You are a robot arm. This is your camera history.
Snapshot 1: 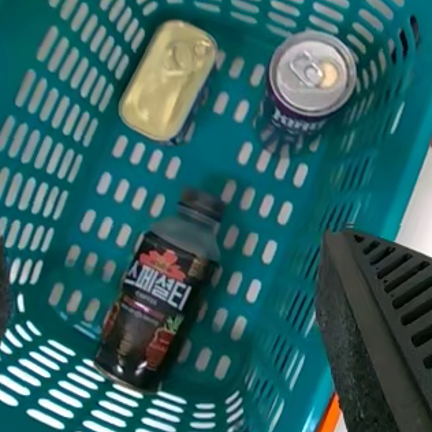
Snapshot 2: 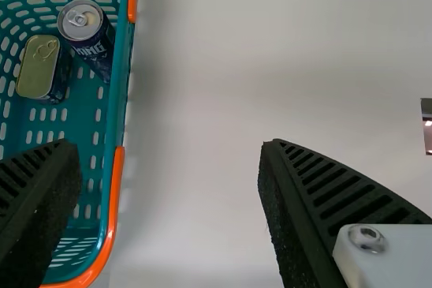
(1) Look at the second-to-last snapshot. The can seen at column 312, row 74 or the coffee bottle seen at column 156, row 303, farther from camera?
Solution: the coffee bottle
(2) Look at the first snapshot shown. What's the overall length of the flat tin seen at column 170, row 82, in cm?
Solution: 10.3 centimeters
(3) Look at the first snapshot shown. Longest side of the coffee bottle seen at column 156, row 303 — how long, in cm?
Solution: 15.9 centimeters
